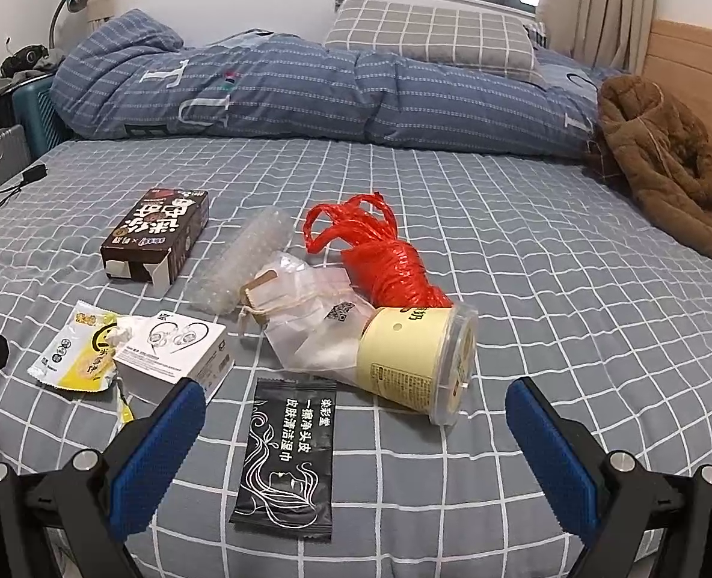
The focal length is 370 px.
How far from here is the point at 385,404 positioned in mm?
266

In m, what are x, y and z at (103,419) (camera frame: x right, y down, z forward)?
(-0.197, 0.103, 0.227)

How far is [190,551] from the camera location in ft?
0.581

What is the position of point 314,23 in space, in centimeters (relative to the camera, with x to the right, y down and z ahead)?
(-14.5, -91.9, 103.8)

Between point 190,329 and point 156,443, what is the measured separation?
21.1cm

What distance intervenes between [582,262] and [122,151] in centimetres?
103.8

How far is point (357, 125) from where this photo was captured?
804 mm

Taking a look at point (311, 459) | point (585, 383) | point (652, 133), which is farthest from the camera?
point (652, 133)

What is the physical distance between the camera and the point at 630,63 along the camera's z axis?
0.913 m

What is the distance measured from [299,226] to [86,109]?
3.013ft

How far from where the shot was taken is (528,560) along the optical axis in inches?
7.33

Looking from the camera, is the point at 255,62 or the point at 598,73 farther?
the point at 598,73

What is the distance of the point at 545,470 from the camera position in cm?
8.2

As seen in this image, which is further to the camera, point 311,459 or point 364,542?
point 311,459

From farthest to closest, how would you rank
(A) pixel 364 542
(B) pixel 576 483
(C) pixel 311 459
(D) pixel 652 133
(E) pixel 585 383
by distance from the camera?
(D) pixel 652 133 → (E) pixel 585 383 → (C) pixel 311 459 → (A) pixel 364 542 → (B) pixel 576 483

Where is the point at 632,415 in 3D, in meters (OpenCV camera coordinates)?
(0.248, 0.116, 0.251)

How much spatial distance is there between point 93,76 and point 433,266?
1.104 metres

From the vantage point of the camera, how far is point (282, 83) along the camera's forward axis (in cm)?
74.3

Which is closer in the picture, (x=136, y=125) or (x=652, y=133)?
(x=652, y=133)

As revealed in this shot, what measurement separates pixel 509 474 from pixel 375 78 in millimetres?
804

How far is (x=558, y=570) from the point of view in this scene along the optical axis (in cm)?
18.1

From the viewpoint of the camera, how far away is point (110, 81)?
2.562ft

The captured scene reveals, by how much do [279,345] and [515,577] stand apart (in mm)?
250
